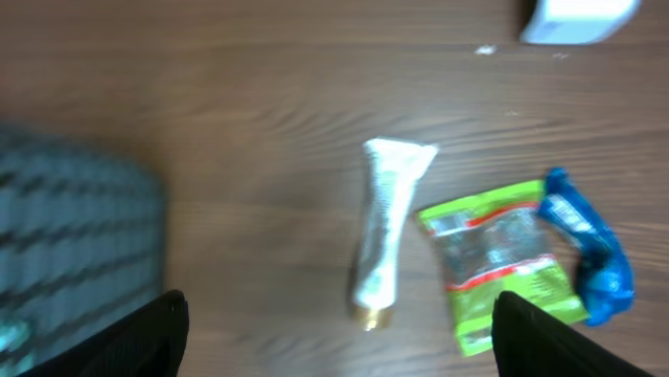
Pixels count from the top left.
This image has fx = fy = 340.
(1) If you swept your gaze across the photo from one side edge to the other, which edge, right or left, should you start from to reach the blue foil packet seen at (604, 279) as early as possible?
Solution: right
(2) To put the blue foil packet seen at (604, 279) on the opposite side of the gold cap seen at (372, 318) in the camera's view, should it be moved left or right?
Solution: left
